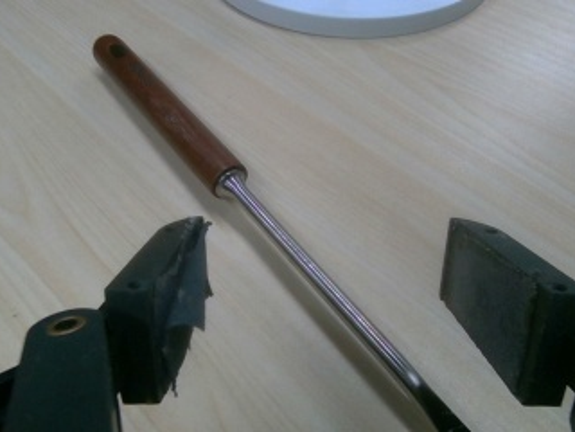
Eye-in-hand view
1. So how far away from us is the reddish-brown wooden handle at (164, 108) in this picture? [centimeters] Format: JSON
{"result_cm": 17.3}
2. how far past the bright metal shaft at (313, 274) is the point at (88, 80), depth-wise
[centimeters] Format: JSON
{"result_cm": 6.9}
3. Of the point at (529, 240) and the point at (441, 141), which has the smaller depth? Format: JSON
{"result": "point at (529, 240)"}
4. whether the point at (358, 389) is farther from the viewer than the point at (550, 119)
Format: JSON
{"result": false}
